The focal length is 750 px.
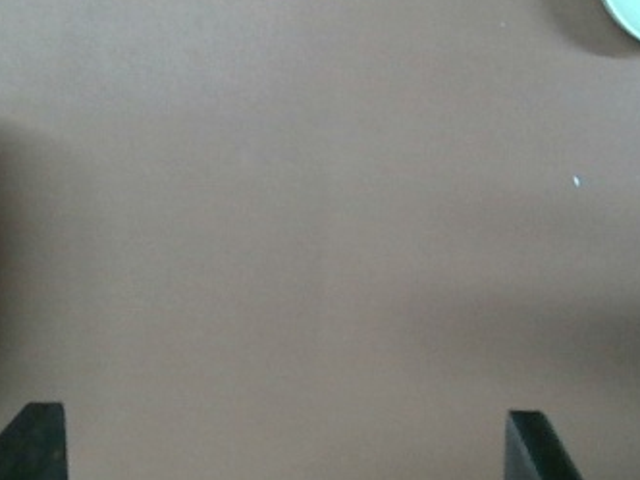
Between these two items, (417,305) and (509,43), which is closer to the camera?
(509,43)

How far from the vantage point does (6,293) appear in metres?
0.620

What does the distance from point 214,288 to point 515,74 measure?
0.956ft

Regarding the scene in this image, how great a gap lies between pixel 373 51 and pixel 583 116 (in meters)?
0.171

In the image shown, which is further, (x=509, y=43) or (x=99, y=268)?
(x=99, y=268)

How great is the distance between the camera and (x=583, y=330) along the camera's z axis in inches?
23.51

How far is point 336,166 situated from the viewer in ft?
1.925

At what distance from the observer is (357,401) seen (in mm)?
618

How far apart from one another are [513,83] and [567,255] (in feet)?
0.464

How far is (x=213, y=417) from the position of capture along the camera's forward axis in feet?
2.061

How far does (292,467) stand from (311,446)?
0.024m

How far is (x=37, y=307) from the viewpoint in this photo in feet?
2.037

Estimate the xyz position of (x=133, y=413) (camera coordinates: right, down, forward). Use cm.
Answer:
(-15.3, 14.1, 63.1)

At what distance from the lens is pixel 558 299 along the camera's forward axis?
59.4 cm

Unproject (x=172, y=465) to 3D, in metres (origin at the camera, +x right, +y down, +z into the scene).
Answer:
(-0.121, 0.185, 0.637)

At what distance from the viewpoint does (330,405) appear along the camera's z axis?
2.035ft

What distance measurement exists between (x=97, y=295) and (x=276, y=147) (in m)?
0.190

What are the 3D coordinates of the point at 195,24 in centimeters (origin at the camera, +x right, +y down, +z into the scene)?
(-9.7, -16.9, 57.4)

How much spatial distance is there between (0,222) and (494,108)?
0.406m

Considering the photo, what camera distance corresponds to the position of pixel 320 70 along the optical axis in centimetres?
57.4

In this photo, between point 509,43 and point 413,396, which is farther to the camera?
point 413,396
